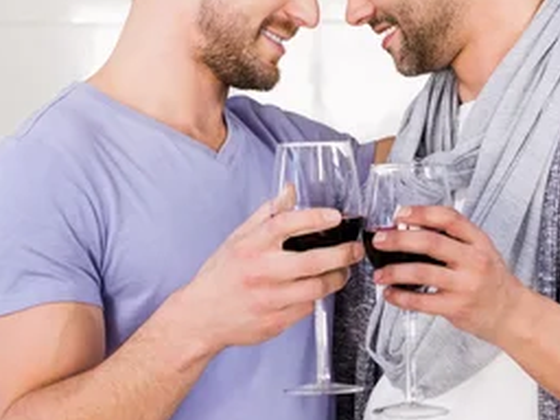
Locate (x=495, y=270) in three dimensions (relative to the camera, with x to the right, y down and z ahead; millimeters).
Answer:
(187, 52, 1297)

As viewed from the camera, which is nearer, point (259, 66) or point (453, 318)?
point (453, 318)

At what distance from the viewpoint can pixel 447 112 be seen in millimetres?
1834

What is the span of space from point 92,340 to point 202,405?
0.16 metres

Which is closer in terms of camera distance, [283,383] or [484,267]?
[484,267]

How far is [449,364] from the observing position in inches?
63.2

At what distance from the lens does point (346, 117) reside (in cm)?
352

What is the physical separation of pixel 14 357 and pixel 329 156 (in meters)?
0.39

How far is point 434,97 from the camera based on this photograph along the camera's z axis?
6.07 ft

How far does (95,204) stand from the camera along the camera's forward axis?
1.60 m

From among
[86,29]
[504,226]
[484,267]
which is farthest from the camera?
[86,29]

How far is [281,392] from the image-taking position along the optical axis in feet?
5.37

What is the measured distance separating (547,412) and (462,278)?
34 centimetres

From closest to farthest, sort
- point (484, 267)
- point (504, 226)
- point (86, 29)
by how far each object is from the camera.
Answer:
1. point (484, 267)
2. point (504, 226)
3. point (86, 29)

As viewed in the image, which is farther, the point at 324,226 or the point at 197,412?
the point at 197,412

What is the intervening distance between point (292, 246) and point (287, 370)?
0.34 metres

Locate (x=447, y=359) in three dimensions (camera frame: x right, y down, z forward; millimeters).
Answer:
(179, 161, 1603)

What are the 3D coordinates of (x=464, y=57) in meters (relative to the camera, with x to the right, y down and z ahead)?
(0.22, -0.18, 1.78)

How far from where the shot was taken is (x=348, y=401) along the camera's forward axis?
1.85 metres

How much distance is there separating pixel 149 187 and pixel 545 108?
437 mm

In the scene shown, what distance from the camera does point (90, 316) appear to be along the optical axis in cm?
153

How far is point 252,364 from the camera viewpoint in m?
1.64

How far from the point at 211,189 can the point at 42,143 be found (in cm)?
20
